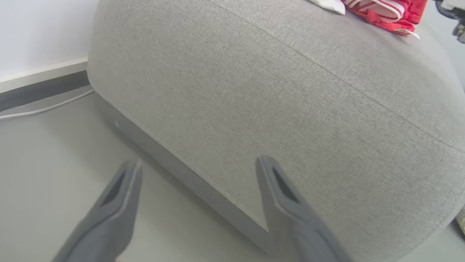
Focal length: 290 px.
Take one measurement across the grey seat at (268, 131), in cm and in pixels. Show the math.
Physical size ≈ 31.4 cm
Opposite edges: (227, 221), (324, 11)
Size in pixels = √((324 − 227)² + (221 − 11)²) = 231 px
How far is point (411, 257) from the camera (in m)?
0.603
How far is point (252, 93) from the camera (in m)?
0.326
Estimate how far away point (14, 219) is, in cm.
40.3
